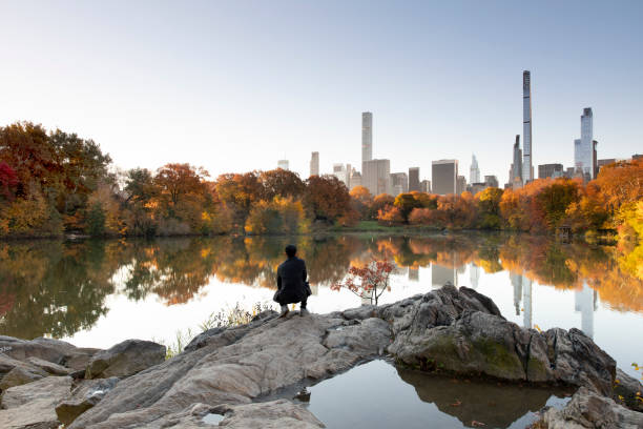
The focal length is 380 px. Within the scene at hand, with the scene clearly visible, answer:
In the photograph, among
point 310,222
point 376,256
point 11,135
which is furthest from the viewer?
point 310,222

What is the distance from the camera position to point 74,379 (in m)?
7.05

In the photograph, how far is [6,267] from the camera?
20750 millimetres

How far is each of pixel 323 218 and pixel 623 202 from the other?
4668 centimetres

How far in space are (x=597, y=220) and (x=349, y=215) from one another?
4084 centimetres

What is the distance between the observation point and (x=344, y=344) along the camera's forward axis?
6895 millimetres

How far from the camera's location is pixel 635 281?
1691cm

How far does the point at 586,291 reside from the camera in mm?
14867

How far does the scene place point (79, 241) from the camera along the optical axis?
4100 cm

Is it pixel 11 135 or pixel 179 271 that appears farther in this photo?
pixel 11 135

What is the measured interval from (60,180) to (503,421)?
169ft

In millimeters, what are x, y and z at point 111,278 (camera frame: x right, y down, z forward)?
(-10196, 3092, 18453)

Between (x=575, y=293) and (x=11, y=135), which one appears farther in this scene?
(x=11, y=135)

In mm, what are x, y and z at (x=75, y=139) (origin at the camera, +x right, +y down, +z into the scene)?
(-30790, -9388, 47406)

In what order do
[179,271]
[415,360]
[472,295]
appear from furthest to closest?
[179,271] → [472,295] → [415,360]

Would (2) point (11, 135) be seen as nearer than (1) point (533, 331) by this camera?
No

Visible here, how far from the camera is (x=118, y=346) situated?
745 cm

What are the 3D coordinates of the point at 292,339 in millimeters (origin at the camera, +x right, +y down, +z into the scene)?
(-517, 2226, 6781)

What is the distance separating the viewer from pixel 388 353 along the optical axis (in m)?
6.92

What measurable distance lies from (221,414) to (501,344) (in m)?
4.29

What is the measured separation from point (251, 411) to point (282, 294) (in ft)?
10.7

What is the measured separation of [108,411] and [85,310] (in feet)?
29.9

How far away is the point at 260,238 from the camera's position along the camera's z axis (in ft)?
172
